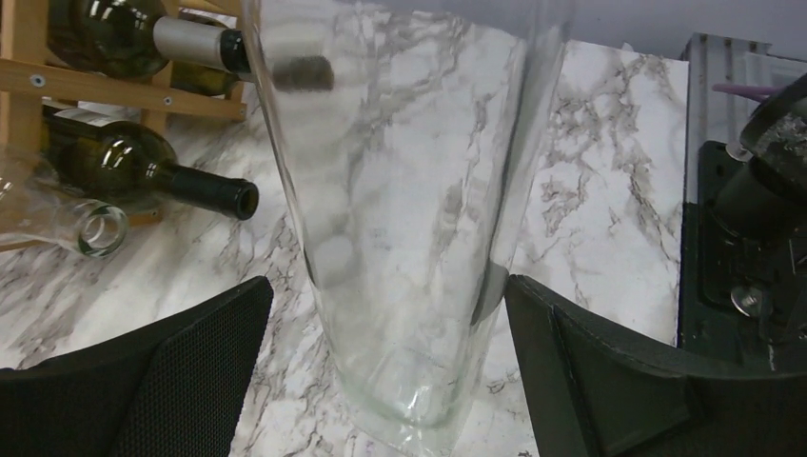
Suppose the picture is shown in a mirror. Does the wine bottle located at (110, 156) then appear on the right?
Yes
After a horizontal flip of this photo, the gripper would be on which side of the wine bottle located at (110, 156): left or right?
Left
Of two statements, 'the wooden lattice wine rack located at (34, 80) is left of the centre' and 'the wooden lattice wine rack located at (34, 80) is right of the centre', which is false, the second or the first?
The second
